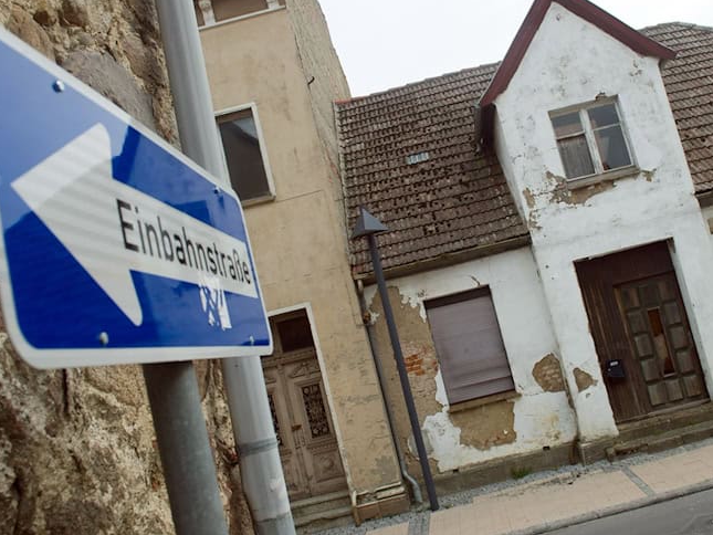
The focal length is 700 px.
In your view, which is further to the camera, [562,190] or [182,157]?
[562,190]

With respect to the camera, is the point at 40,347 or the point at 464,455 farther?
the point at 464,455

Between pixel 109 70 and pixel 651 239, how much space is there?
1083 centimetres

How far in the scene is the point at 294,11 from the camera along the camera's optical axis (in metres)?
13.3

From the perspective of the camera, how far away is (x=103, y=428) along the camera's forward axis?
5.29ft

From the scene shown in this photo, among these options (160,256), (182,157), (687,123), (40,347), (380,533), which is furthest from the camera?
(687,123)

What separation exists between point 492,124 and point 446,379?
4.61 m

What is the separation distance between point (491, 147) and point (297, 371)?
5.37m

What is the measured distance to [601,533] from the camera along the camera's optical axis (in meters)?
7.80

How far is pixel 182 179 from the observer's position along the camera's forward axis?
1348 mm

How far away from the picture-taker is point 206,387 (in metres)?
2.06

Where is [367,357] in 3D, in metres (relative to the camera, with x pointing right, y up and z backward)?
(0.19, -1.48, -11.60)

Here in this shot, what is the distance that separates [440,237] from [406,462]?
3.80 metres

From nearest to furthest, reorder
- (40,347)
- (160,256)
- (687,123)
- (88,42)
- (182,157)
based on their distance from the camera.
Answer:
(40,347), (160,256), (182,157), (88,42), (687,123)

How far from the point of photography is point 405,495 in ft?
36.7

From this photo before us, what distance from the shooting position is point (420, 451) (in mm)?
10735

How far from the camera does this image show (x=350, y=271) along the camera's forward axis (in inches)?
466

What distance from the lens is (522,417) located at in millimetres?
11453

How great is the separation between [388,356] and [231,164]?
4270 millimetres

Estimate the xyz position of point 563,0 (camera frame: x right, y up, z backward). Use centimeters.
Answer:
(359, 464, -1190)

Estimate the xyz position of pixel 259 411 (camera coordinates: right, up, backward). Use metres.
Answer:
(-0.23, -0.35, -1.75)

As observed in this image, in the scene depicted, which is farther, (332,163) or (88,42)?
(332,163)

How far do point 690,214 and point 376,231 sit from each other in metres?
5.34
